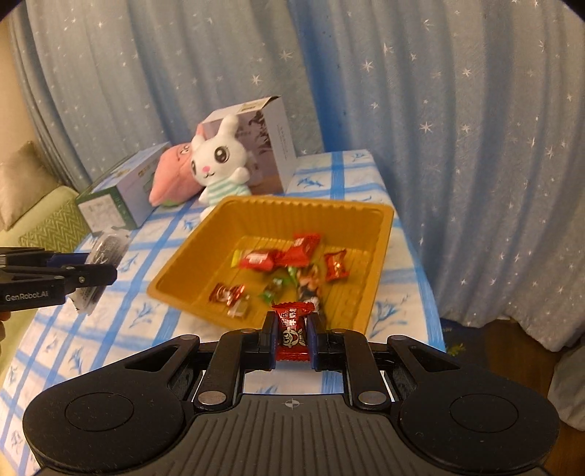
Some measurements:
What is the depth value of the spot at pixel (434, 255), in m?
The camera depth at the spot at pixel (434, 255) is 0.776 m.
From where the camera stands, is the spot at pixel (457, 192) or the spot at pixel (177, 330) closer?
Between the spot at pixel (457, 192) and the spot at pixel (177, 330), the lens is nearest to the spot at pixel (177, 330).
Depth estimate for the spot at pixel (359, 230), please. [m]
The estimated depth of the spot at pixel (359, 230) from the camera is 0.362 m.
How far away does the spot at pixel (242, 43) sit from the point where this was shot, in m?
The spot at pixel (242, 43) appears at a camera distance of 0.495 m.
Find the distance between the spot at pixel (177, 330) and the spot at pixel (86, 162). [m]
The real-world distance between the spot at pixel (177, 330) and the spot at pixel (86, 162) is approximately 1.339 m.
